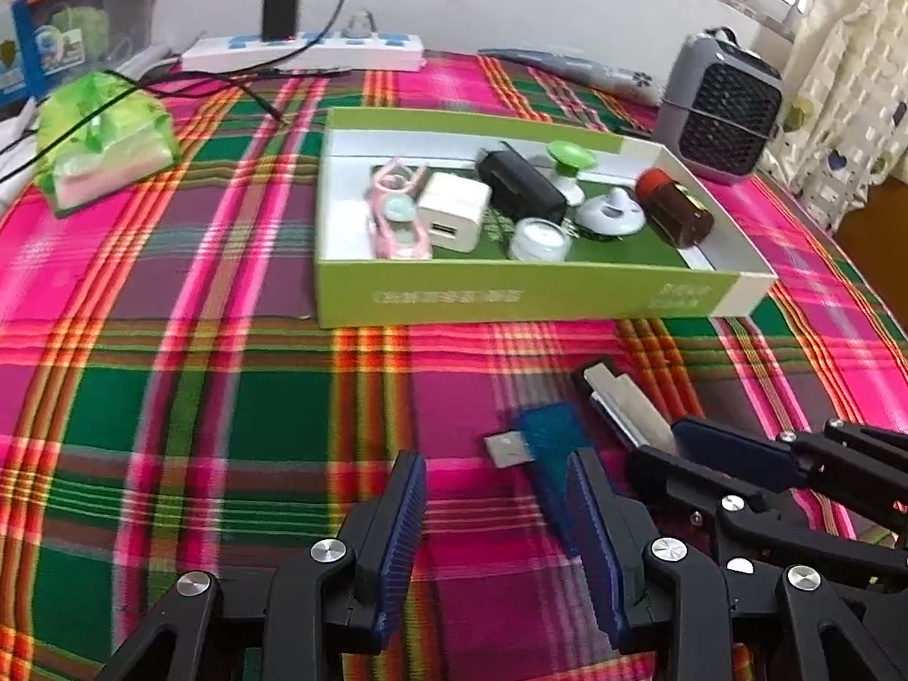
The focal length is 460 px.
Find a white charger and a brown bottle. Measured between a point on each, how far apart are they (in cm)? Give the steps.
White charger: pixel (450, 203), depth ≈ 21.4 cm
Brown bottle: pixel (666, 203), depth ≈ 27.1 cm
Difference in the image plane ≈ 13.4 cm
Depth difference = 27.1 - 21.4 = 5.7 cm
Distance = √(difference in the image plane² + depth difference²) = √(13.4² + 5.7²) = 14.6 cm
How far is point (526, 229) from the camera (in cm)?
21.6
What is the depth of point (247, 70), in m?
0.349
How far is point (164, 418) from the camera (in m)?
0.135
